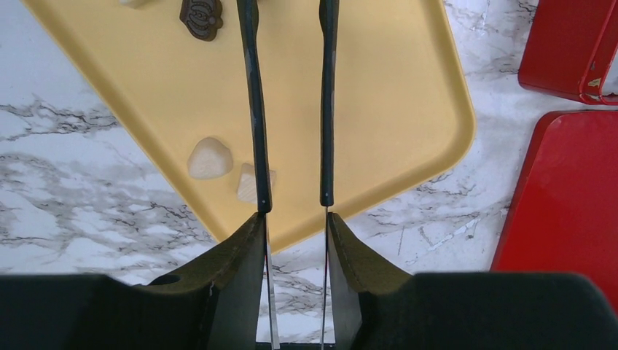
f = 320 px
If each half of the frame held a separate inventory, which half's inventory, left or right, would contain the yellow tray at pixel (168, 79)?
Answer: left
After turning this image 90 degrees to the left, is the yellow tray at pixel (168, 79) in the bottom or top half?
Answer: bottom
